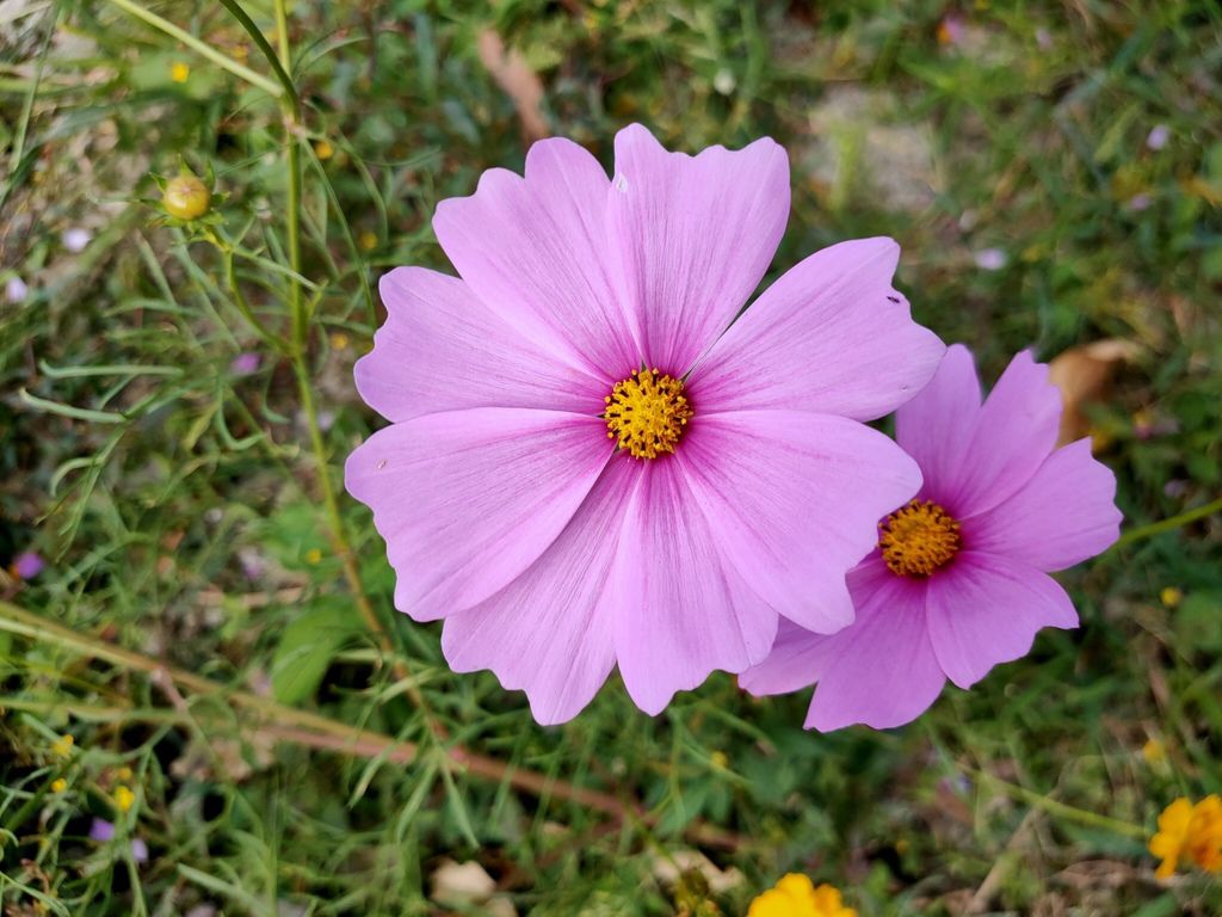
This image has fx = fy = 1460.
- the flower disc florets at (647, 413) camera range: 8 in
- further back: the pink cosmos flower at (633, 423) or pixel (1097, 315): pixel (1097, 315)
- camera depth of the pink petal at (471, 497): 8 in
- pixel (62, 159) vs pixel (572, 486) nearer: pixel (572, 486)
